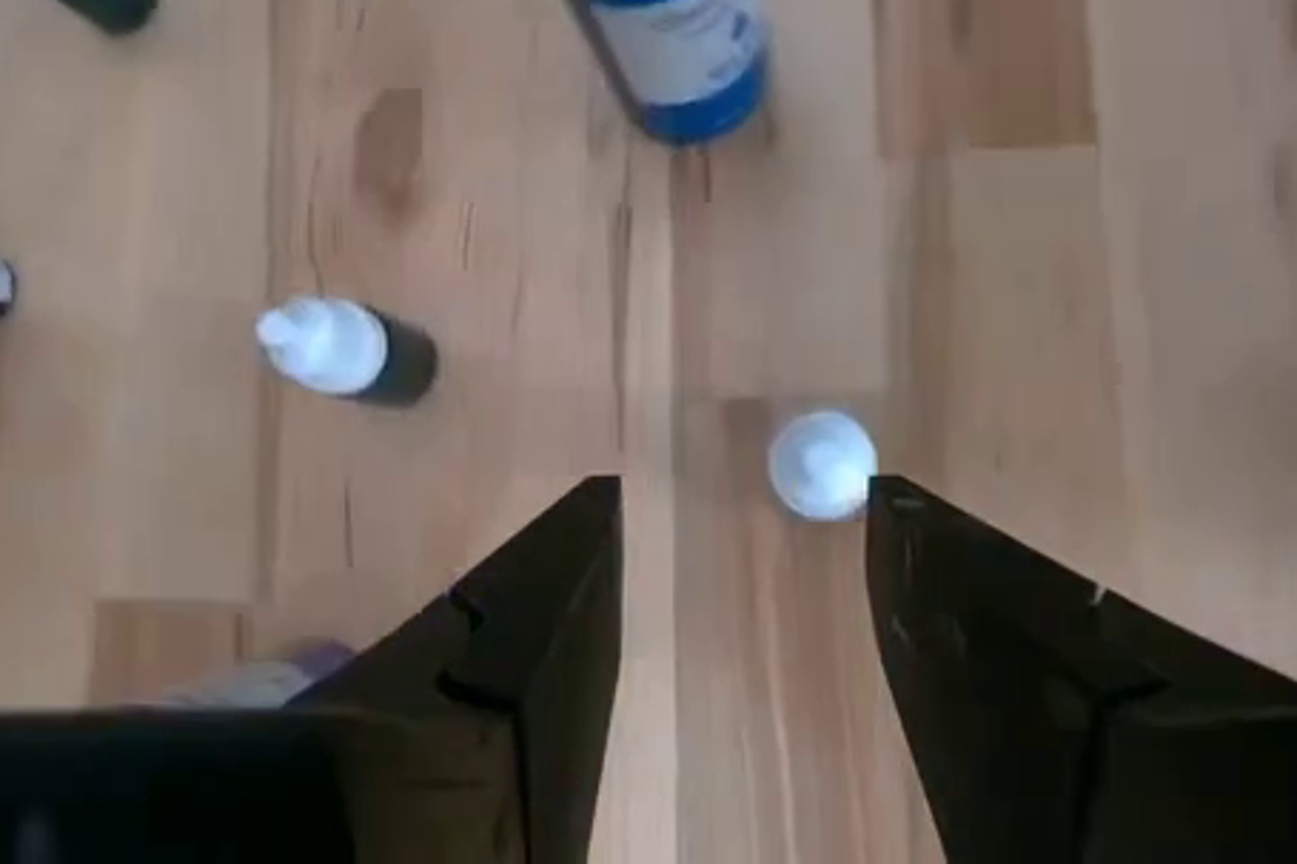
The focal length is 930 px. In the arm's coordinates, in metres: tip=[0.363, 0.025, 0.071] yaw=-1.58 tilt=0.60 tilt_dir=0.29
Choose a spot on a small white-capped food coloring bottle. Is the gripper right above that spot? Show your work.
Small white-capped food coloring bottle: at (825, 466)
Where the gripper would land: (795, 526)
Gap right in the picture ≈ 0.007 m
Gap up in the picture ≈ 0.008 m
Picture right, in the arm's axes = (cos(yaw), sin(yaw)) = (cos(-1.58), sin(-1.58)) = (-0.009, -1.000)
Picture up, in the arm's axes = (-sin(yaw), cos(yaw)) = (1.000, -0.009)
Move = gap right · picture right + gap up · picture up = 0.007 · (-0.009, -1.000) + 0.008 · (1.000, -0.009) = (0.008, -0.007) m
Goal = tip + move = (0.363, 0.025) + (0.008, -0.007) = (0.371, 0.018) m
Length of the move = √(0.008² + (-0.007)²) = 0.011 m
Lined up (within 0.02 m)? 0.011 < 0.02, so yes
